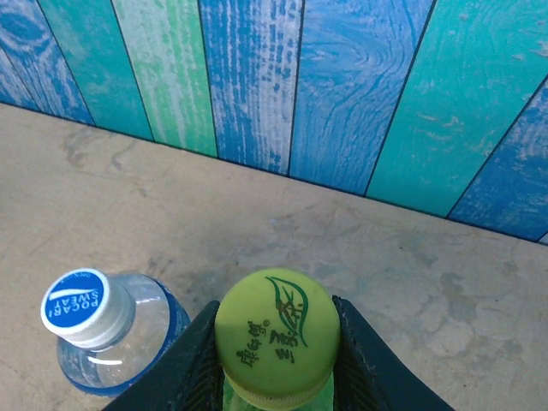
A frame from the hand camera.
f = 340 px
[INFO] the point at x=271, y=232 range from camera (centimeters): 34.9
[INFO] further back: the light green cap at x=276, y=335 or the blue-and-white cap at x=86, y=306: blue-and-white cap
[INFO] which nearer the point at x=26, y=389 or the point at x=48, y=202: point at x=26, y=389
[INFO] line length the blue-and-white cap at x=86, y=306 to the light green cap at x=276, y=335 (centimeters): 10.5
[INFO] depth reading for the point at x=448, y=163 (centimeters): 32.9
[INFO] proximity winner the point at x=121, y=383 vs the point at x=85, y=332: point at x=85, y=332
[INFO] the point at x=121, y=383–the point at x=448, y=163 distance (centimeters): 32.4
